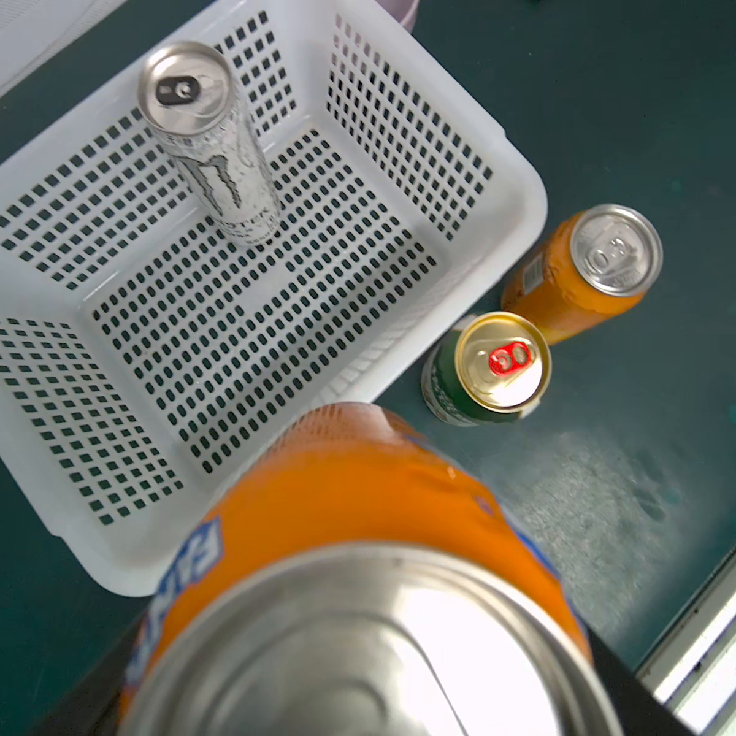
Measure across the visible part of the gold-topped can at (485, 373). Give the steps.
True span ≈ 5.8 cm
Edge pixels: (480, 316), (490, 422)
Apparent span = √((490 − 480)² + (422 − 316)²) = 106 px
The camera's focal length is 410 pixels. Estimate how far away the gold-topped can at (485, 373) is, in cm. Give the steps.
Depth = focal length × true span / apparent span = 410 × 5.8 / 106 = 22.4 cm
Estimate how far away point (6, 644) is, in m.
0.315
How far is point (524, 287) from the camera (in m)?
0.300
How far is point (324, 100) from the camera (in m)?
0.341
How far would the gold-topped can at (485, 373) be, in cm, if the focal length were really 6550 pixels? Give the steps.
Depth = focal length × true span / apparent span = 6550 × 5.8 / 106 = 358.4 cm
